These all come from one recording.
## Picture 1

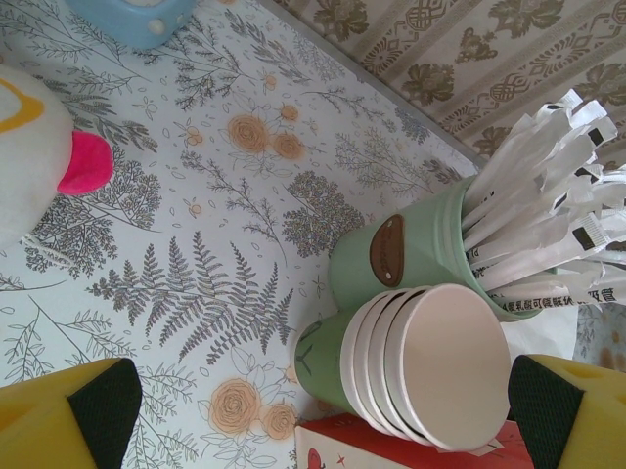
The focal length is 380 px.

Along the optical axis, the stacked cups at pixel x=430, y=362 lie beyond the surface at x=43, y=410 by 16 cm.
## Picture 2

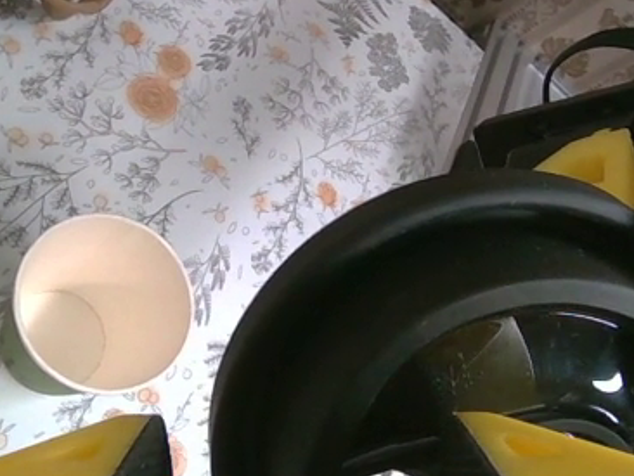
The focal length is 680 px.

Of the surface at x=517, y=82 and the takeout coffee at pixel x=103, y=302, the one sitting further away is the surface at x=517, y=82.
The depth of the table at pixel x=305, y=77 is 60 cm.
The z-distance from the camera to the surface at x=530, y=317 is 10 cm.
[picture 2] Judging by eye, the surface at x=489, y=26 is 82 cm from the camera.
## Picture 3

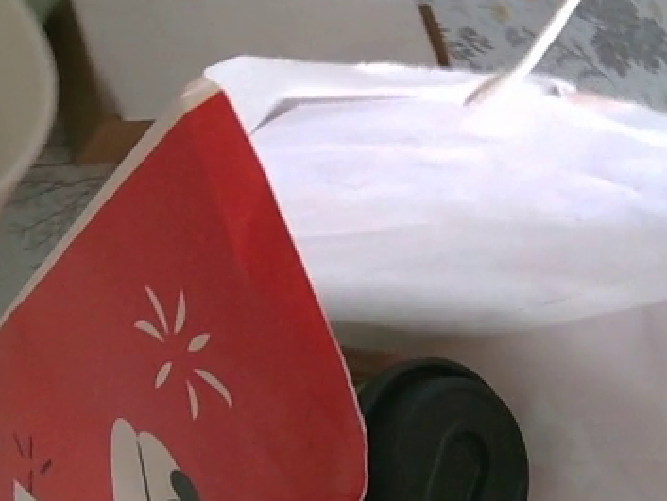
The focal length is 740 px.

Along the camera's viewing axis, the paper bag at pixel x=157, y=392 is 13 cm out.
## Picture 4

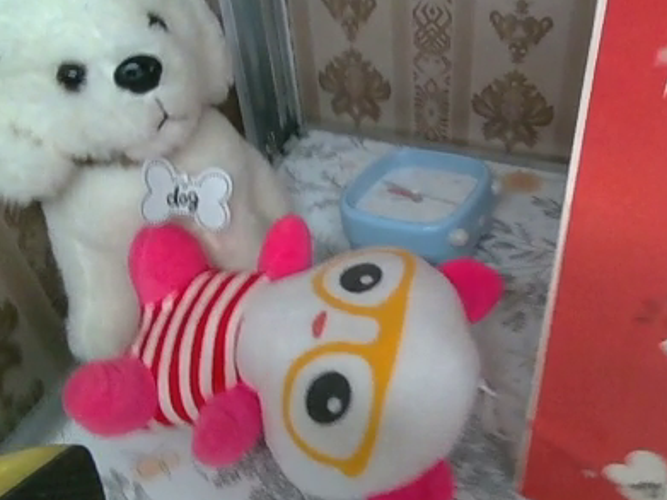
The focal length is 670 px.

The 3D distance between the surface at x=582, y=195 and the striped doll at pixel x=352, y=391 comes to 13 cm.
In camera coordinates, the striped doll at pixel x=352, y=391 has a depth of 29 cm.
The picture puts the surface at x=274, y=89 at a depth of 60 cm.
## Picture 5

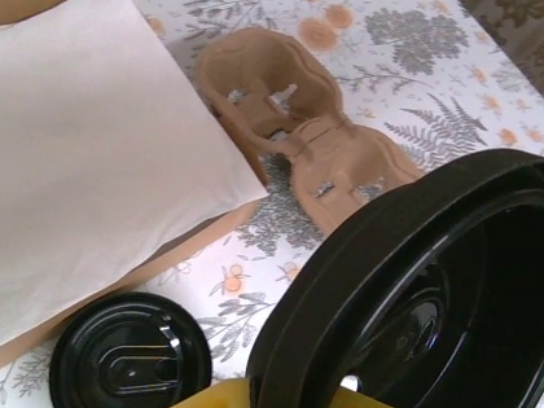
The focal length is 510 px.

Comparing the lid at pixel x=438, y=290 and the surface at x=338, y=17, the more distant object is the surface at x=338, y=17.
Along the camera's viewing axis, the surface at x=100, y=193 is 31 cm out.
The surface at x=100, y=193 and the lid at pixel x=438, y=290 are 24 cm apart.
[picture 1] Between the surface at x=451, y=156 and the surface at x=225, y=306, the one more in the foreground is the surface at x=225, y=306.
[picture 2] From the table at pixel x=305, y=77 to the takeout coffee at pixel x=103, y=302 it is 29 cm.
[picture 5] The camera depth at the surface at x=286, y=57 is 42 cm.
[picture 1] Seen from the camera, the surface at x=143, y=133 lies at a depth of 31 cm.
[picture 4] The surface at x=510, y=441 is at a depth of 34 cm.
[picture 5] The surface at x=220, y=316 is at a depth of 35 cm.
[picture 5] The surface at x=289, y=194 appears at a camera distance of 41 cm.
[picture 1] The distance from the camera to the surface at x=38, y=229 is 26 cm.
